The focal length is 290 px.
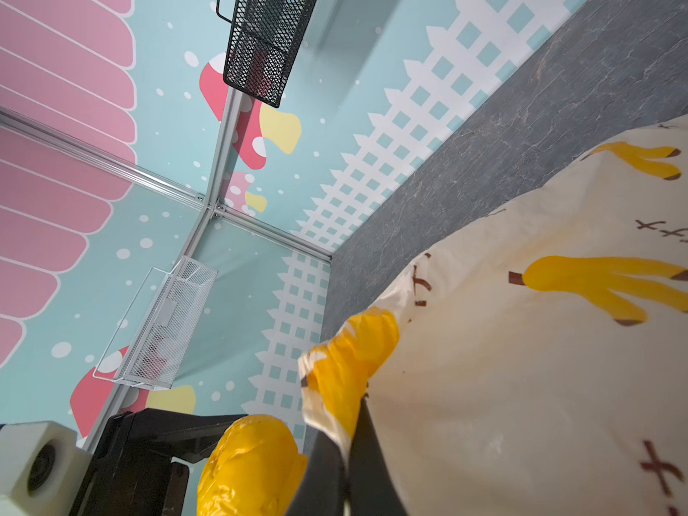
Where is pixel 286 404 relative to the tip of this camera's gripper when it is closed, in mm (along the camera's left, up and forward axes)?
(156, -324, 707)

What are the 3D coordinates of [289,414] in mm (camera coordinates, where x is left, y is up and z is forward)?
(147, -393, 796)

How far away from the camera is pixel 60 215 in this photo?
2.316ft

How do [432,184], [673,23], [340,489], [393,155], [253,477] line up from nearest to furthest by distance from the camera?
[340,489]
[253,477]
[673,23]
[432,184]
[393,155]

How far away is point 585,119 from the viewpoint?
0.339 metres

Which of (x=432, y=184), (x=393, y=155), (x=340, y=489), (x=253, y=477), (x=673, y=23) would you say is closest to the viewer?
(x=340, y=489)

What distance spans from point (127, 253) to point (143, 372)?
0.292 metres

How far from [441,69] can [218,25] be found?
421 millimetres

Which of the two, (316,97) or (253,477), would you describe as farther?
(316,97)

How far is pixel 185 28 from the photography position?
0.532 meters

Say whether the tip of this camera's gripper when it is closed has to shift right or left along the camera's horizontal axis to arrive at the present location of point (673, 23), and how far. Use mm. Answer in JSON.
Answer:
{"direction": "right", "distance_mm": 343}

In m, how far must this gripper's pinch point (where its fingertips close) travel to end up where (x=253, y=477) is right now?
0.118

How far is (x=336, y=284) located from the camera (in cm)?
86.6

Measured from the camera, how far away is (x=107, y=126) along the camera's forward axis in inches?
28.49

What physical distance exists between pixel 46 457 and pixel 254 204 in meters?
0.786

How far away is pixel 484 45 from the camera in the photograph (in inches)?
19.20

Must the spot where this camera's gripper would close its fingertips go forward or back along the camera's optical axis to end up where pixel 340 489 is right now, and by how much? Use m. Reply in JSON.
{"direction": "back", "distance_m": 0.034}

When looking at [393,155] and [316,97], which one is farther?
[393,155]

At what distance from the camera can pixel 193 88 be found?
0.623 metres

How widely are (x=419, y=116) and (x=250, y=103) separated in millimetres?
372

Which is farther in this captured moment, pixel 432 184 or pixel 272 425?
pixel 432 184

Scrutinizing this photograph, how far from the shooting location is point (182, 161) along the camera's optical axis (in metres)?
0.787

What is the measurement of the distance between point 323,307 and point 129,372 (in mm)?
526

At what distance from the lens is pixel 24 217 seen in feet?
2.201

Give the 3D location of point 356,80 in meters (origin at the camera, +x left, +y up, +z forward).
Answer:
(-0.025, 0.332, 0.565)

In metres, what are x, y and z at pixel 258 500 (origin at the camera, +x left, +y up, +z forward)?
(0.048, -0.127, 0.168)

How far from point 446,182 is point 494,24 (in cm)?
24.6
